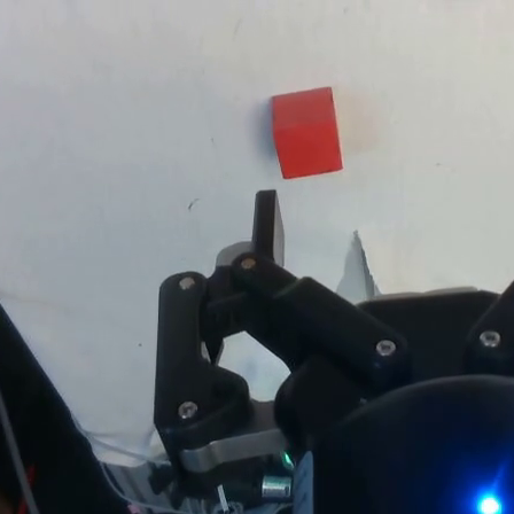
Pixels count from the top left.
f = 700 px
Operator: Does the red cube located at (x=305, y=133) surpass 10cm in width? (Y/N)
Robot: N
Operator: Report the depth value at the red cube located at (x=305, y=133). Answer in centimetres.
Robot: 53.6cm
